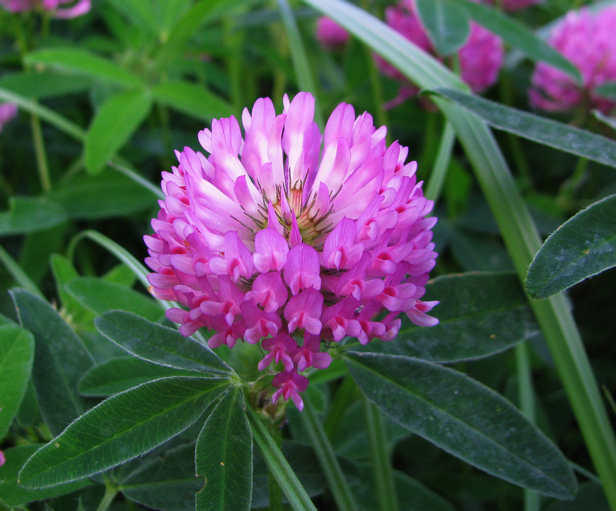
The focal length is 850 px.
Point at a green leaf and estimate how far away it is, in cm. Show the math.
Pixel: (463, 420)
Edges: (347, 354), (576, 485)
Apparent size = sqrt((576 - 347)**2 + (485 - 354)**2) = 264 px
True size ~ 3.0 cm
Distance from the camera = focal length * true size / apparent size = 850 * 3.0 / 264 = 9.7 cm
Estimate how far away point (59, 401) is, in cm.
10.0
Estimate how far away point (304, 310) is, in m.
0.086
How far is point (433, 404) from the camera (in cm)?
9.7
